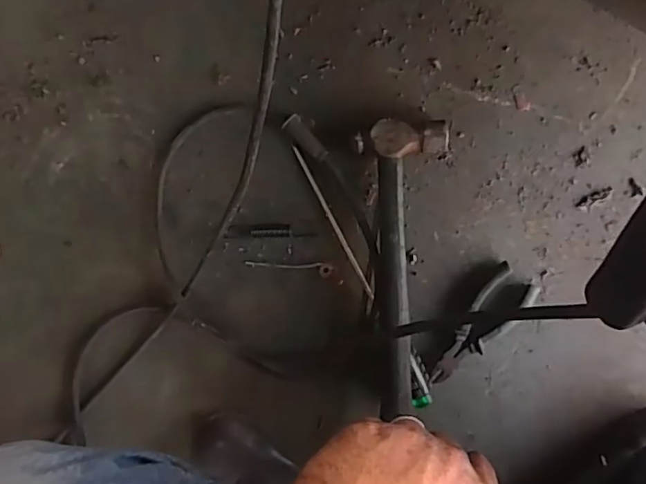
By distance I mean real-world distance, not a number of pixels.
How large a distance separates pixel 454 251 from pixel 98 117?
1.486 ft

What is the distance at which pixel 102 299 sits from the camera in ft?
2.19

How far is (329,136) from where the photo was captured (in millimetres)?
648

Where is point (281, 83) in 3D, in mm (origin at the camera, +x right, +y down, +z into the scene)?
(-48, -186, 647)

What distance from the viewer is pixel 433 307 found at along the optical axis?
64.2 centimetres

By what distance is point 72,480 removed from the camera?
306mm

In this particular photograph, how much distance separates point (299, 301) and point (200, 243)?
0.447 ft

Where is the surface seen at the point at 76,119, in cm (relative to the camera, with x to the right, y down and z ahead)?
(-29.5, -14.7, 66.3)

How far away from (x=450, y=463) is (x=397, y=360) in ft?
1.19

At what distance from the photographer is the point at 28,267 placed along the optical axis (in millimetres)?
675

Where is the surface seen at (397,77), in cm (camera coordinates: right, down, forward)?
(8.6, -19.1, 64.2)

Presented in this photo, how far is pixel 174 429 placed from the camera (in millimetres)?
643

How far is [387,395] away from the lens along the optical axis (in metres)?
0.60

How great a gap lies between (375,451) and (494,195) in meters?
0.46

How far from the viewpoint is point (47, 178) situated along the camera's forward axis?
2.200 feet

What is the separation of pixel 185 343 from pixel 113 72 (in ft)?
1.10

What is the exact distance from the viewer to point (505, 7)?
0.63 meters

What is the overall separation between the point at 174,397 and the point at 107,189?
261 millimetres

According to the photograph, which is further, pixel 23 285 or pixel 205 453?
pixel 23 285
